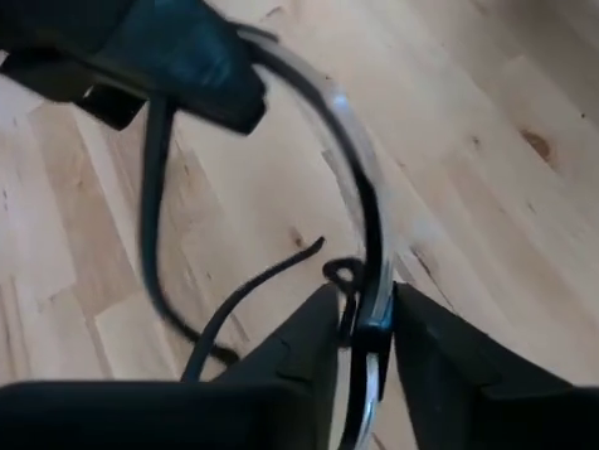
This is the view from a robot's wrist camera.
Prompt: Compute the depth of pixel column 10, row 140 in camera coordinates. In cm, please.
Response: Roughly 41.5 centimeters.

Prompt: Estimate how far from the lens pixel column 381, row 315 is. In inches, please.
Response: Roughly 3.8 inches.

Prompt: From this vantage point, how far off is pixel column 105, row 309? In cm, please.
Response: Roughly 33.3 centimeters.

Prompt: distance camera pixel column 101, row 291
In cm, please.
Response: Roughly 33.8 centimeters.

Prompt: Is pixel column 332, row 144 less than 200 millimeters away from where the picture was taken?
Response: No.

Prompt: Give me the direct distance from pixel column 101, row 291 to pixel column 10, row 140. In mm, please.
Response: Roughly 198 millimeters.

